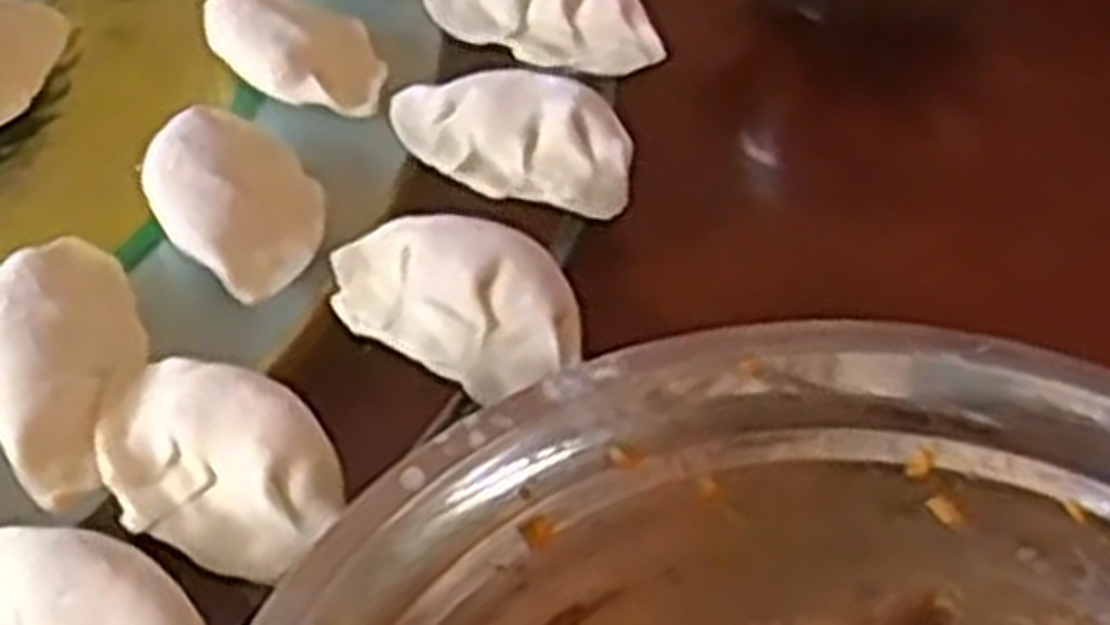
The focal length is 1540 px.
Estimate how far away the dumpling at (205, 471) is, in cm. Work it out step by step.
Opposite edges: (111, 408), (332, 523)
Actual span ≈ 5.4 cm
Span in pixels = √((332 − 111)² + (523 − 408)²) = 249 px
Distance from the camera = focal length × actual span / span in pixels = 1540 × 5.4 / 249 = 33.4 cm
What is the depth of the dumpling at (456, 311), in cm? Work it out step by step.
Opposite edges: (357, 239), (577, 363)
Actual span ≈ 6.1 cm
Span in pixels = √((577 − 357)² + (363 − 239)²) = 253 px
Distance from the camera = focal length × actual span / span in pixels = 1540 × 6.1 / 253 = 37.1 cm
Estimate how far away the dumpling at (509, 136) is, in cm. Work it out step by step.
Opposite edges: (388, 108), (632, 161)
Actual span ≈ 6.9 cm
Span in pixels = √((632 − 388)² + (161 − 108)²) = 250 px
Distance from the camera = focal length × actual span / span in pixels = 1540 × 6.9 / 250 = 42.5 cm
